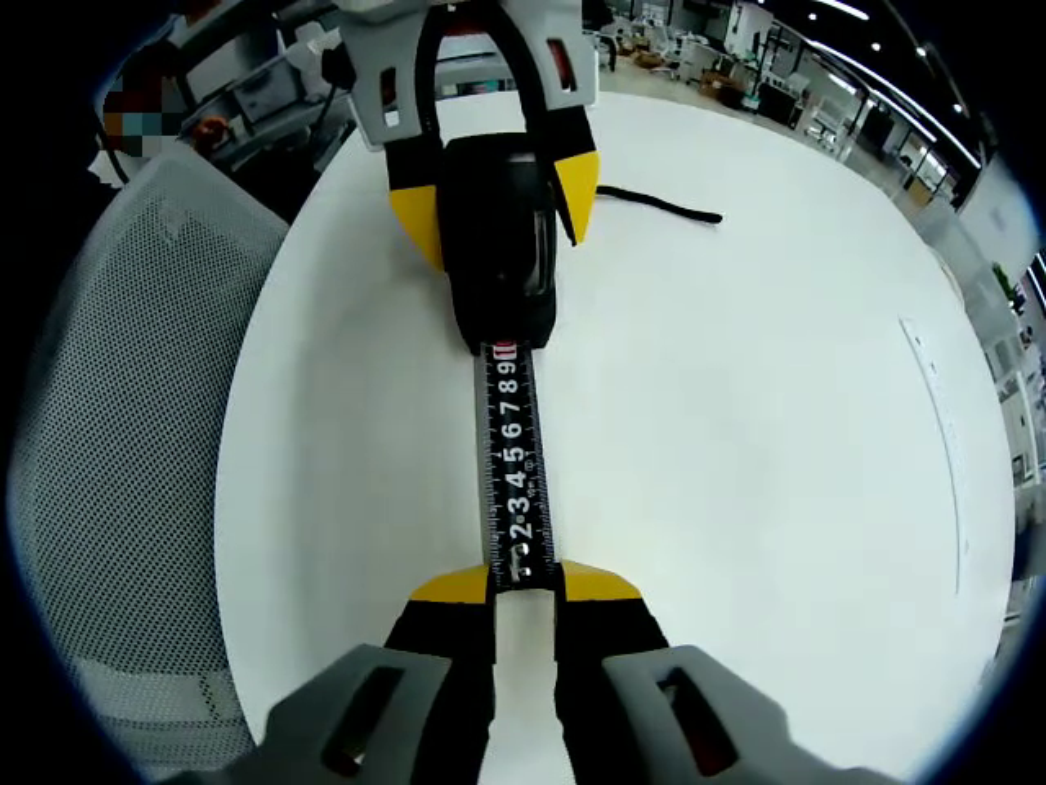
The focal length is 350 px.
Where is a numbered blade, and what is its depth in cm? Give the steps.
Pixel: (514, 462)
Edges: (485, 469), (544, 464)
Span in pixels = sqrt((544 - 485)^2 + (469 - 464)^2) = 59 px
Real span: about 2.2 cm
Distance = focal length * real span / span in pixels = 350 * 2.2 / 59 = 13.1 cm
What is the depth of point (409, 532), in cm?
13.1
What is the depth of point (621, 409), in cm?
15.1
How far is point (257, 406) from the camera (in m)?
0.15
